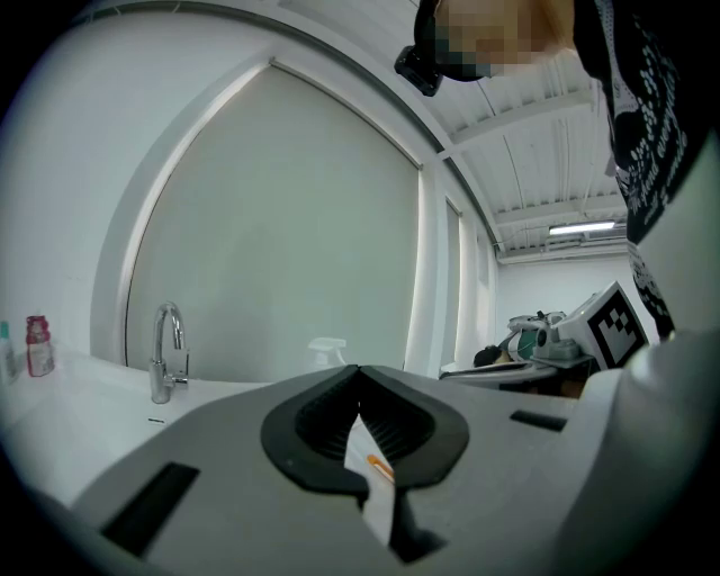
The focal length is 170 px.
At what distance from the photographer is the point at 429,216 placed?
1.36 m

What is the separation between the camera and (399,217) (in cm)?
123.5

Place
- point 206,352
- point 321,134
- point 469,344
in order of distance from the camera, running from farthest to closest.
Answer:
point 469,344 > point 321,134 > point 206,352

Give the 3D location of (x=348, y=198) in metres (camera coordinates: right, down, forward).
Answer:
(-0.068, -0.512, 0.925)

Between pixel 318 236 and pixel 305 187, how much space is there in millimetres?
264

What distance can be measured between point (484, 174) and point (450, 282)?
1.56m

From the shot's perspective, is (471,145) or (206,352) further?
(471,145)

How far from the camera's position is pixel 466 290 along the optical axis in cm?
196.7

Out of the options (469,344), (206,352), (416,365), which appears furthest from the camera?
(469,344)

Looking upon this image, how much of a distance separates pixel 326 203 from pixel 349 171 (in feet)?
1.01

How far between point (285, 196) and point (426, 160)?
1529 mm

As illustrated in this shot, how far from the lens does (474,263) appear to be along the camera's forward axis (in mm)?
1961

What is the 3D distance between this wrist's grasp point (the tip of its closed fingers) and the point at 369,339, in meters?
0.93

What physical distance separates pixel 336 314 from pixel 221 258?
58.1cm

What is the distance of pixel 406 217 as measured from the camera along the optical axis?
1292 mm

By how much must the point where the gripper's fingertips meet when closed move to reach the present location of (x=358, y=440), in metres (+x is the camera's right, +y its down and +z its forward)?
(-0.012, 0.324, 0.220)

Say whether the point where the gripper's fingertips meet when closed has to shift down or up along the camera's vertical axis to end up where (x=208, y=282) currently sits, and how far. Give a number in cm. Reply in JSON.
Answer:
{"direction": "up", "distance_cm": 6.5}

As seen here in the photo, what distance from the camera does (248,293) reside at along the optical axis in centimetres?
60.1

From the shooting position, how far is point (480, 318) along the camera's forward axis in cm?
241.4

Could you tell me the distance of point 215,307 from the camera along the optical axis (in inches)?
20.42

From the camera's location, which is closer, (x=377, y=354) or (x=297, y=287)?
(x=297, y=287)

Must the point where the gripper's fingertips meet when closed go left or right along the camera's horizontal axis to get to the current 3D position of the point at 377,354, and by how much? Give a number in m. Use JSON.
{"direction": "right", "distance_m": 0.105}

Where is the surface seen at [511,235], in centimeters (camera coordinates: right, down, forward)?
(318.5, -106.3, 279.5)

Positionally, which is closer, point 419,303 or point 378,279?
point 378,279

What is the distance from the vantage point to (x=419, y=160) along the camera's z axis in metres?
1.44

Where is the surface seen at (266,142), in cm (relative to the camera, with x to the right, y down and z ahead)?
(-45.3, -69.7, 61.1)

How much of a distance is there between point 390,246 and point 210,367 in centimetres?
118.3
